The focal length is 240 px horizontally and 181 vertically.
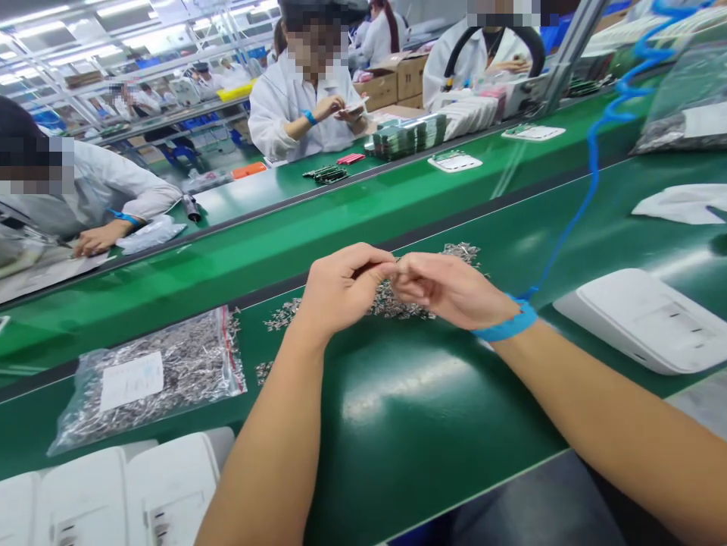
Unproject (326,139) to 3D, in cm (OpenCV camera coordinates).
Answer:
(-14.9, -68.2, 91.5)

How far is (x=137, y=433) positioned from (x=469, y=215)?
2.365 ft

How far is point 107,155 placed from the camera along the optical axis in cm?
61.5

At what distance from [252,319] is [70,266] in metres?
0.683

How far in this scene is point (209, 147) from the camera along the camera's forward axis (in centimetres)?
340.3

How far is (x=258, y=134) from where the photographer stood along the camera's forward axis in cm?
76.3

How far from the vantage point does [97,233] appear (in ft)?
1.910

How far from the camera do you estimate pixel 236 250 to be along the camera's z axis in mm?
616

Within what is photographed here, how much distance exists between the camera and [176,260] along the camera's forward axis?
2.109 ft

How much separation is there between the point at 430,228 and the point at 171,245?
671 mm

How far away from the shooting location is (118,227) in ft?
2.001

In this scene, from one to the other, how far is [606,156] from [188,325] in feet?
3.177

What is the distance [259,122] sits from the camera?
2.448 feet

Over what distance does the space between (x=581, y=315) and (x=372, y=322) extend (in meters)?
0.258

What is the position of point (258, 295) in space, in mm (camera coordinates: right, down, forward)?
(-189, 54, 405)

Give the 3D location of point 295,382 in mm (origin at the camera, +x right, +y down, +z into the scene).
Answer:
(-58, 123, 195)

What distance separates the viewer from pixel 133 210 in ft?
2.144
